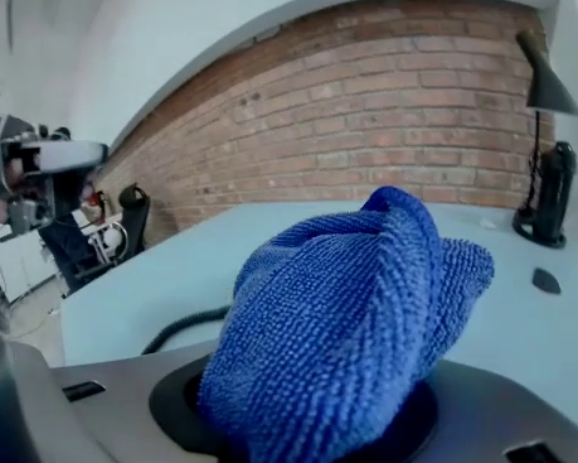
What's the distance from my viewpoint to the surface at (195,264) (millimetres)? 403 millimetres.
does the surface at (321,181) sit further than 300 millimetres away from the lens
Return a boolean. True
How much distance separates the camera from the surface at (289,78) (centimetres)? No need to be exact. 59 centimetres.
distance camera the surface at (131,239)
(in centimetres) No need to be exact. 112 centimetres.
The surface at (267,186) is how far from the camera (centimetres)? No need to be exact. 82 centimetres.
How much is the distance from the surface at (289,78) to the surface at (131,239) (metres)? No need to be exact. 1.36 metres.
